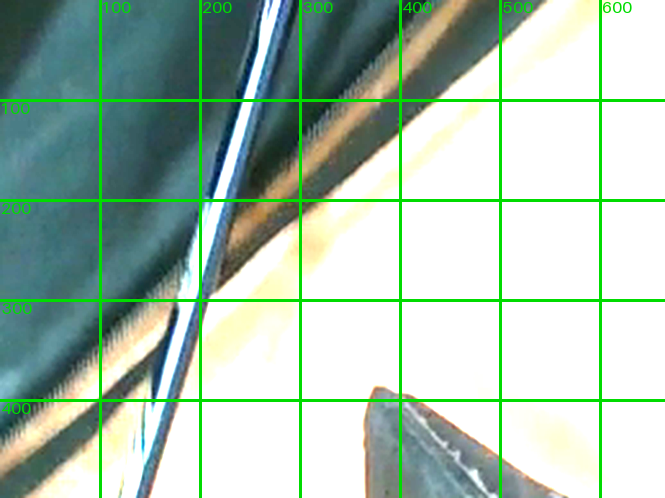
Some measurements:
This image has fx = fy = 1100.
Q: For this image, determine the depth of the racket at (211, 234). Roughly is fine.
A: 0.21 meters
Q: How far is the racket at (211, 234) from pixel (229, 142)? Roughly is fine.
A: 0.02 meters
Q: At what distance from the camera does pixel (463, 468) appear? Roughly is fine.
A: 0.11 meters
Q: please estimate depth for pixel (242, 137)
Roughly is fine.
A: 0.21 meters
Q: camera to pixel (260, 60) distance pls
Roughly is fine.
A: 0.21 meters
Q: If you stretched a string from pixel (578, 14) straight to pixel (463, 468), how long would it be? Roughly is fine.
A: 0.13 meters
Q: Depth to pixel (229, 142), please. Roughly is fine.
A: 0.21 meters
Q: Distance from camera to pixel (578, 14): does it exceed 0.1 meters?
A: yes
